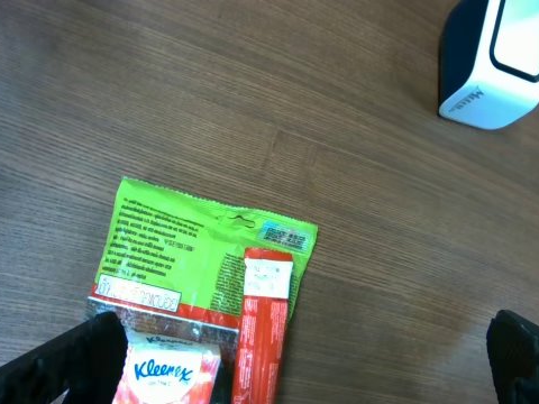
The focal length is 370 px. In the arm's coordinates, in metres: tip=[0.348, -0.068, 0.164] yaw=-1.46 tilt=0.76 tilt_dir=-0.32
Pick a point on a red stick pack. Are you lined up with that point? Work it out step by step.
Red stick pack: at (268, 264)
Going straight down, the gripper lands at: (217, 301)
Gap right in the picture ~ 0.031 m
Gap up in the picture ~ 0.026 m
Picture right, in the arm's axes = (cos(yaw), sin(yaw)) = (cos(-1.46), sin(-1.46)) = (0.111, -0.994)
Picture up, in the arm's axes = (-sin(yaw), cos(yaw)) = (0.994, 0.111)
Move = gap right * picture right + gap up * picture up = 0.031 * (0.111, -0.994) + 0.026 * (0.994, 0.111) = (0.029, -0.028) m
Target = tip + move = (0.348, -0.068) + (0.029, -0.028) = (0.377, -0.096) m
Length of the move = sqrt(0.029**2 + (-0.028)**2) = 0.040 m
Lined up (within 0.02 m)? 0.040 >= 0.02, so no
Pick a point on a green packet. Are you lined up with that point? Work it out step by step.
Green packet: at (171, 269)
Going straight down, the gripper lands at: (217, 301)
Gap right in the picture ~ -0.030 m
Gap up in the picture ~ 0.019 m
Picture right, in the arm's axes = (cos(yaw), sin(yaw)) = (cos(-1.46), sin(-1.46)) = (0.111, -0.994)
Picture up, in the arm's axes = (-sin(yaw), cos(yaw)) = (0.994, 0.111)
Move = gap right * picture right + gap up * picture up = -0.030 * (0.111, -0.994) + 0.019 * (0.994, 0.111) = (0.016, 0.032) m
Target = tip + move = (0.348, -0.068) + (0.016, 0.032) = (0.364, -0.036) m
Length of the move = sqrt(0.016**2 + 0.032**2) = 0.036 m
Lined up (within 0.02 m)? 0.036 >= 0.02, so no
